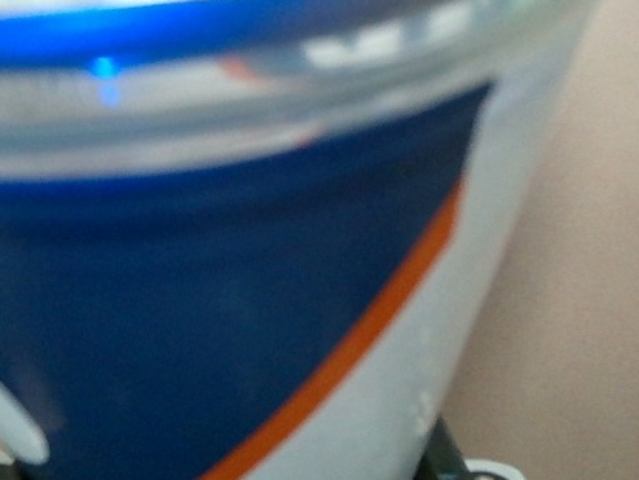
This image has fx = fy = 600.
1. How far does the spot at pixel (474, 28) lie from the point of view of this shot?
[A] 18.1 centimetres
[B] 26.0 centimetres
[A]
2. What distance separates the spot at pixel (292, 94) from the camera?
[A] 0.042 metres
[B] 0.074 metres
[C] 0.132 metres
[C]
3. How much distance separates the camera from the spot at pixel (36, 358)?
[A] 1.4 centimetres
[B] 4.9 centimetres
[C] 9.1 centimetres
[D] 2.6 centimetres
[C]
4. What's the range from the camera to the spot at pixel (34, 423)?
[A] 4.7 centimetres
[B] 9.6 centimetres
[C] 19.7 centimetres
[B]
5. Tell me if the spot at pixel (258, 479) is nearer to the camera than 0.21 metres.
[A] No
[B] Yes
[B]
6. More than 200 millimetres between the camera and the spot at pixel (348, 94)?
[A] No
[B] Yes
[A]
